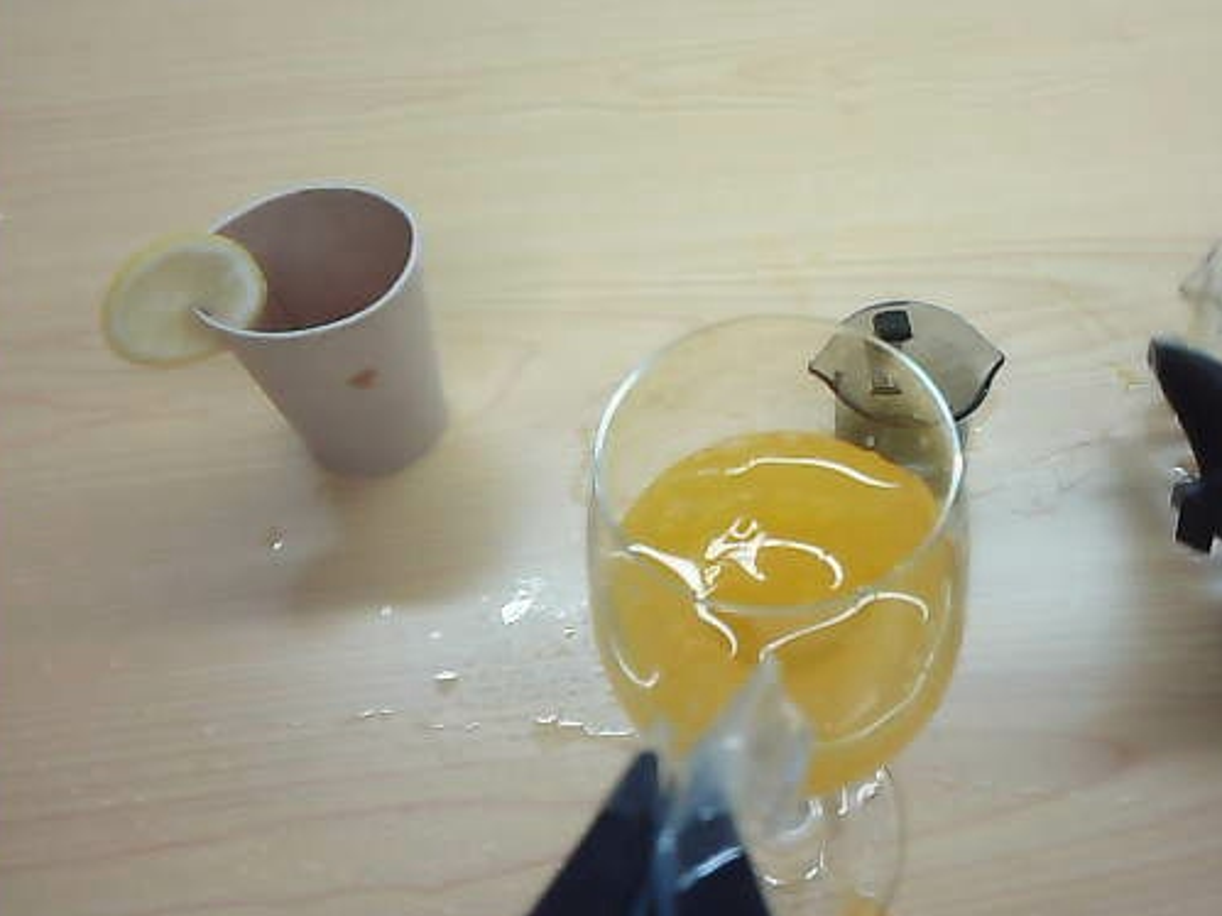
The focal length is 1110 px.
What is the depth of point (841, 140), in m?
0.57
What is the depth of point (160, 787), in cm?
35.5
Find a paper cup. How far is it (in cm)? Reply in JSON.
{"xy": [344, 326], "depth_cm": 36.0}
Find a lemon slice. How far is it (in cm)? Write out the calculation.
Position in the image: (182, 292)
Edge pixels: (118, 353), (241, 245)
Size in pixels = sqrt((241 - 118)^2 + (353 - 245)^2) = 164 px
Real size: about 5.0 cm
Distance = focal length * real size / size in pixels = 1110 * 5.0 / 164 = 33.8 cm
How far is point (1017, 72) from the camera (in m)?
0.60
